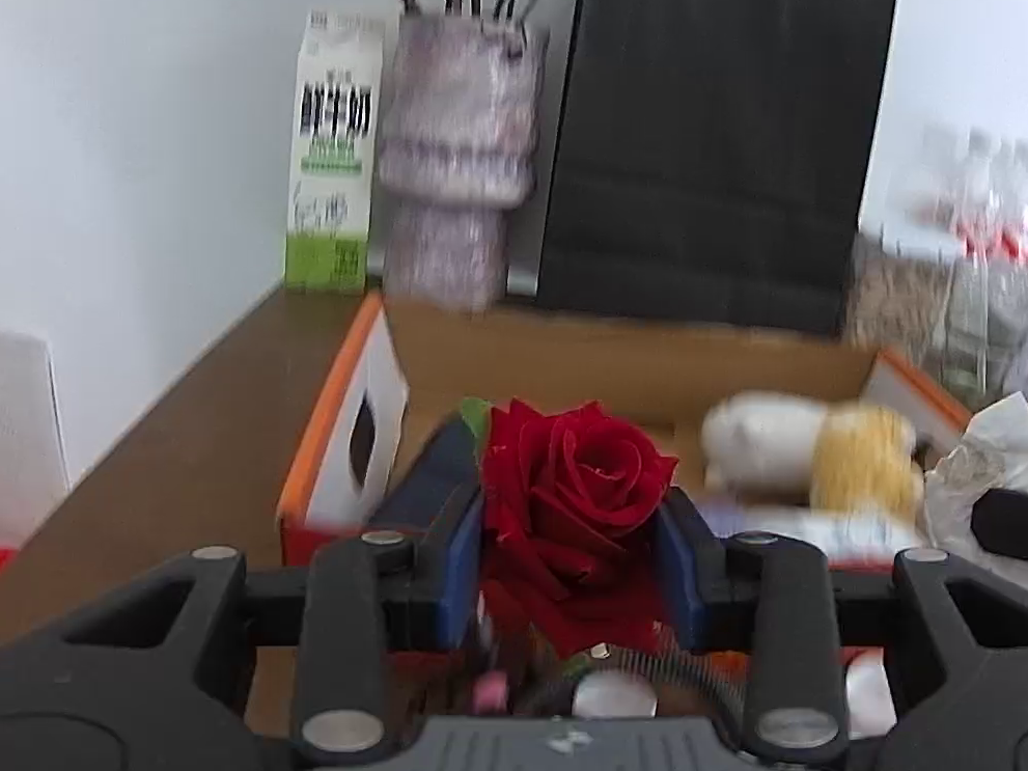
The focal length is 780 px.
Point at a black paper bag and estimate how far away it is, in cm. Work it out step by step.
Position in the image: (720, 108)
Edges: (561, 118), (867, 165)
Apparent size = √((867 − 561)² + (165 − 118)²) = 310 px
True size ≈ 24.8 cm
Distance from the camera = focal length × true size ÷ apparent size = 780 × 24.8 ÷ 310 = 62.4 cm
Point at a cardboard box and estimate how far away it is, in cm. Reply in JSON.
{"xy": [409, 361], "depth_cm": 45.3}
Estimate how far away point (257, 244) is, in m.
0.73
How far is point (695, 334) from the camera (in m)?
0.46
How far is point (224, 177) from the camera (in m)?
0.71
